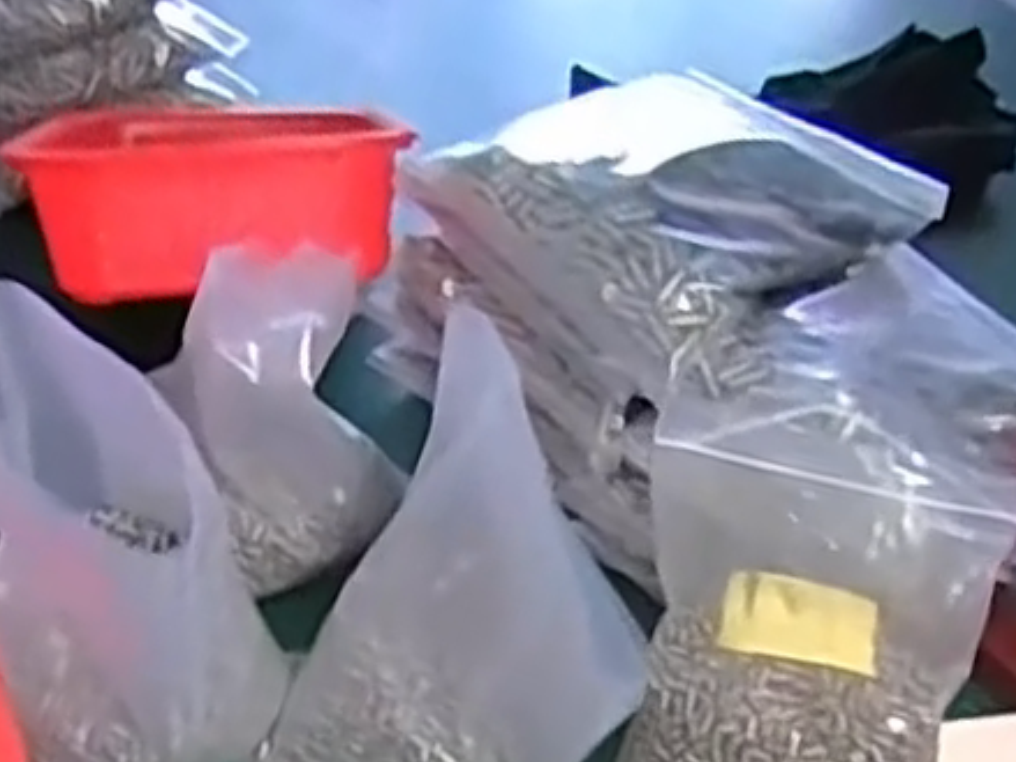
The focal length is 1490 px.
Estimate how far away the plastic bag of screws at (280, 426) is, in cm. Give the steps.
Endpoints: (215, 254), (358, 554)
Real span ≈ 15.6 cm
Span in the image = √((358 - 215)² + (554 - 254)²) = 332 px
Depth = focal length × real span / span in the image = 1490 × 15.6 / 332 = 70.0 cm
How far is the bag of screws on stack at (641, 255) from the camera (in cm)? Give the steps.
Endpoints: (401, 170), (946, 200)
Real span ≈ 27.2 cm
Span in the image = √((946 - 401)² + (200 - 170)²) = 546 px
Depth = focal length × real span / span in the image = 1490 × 27.2 / 546 = 74.2 cm
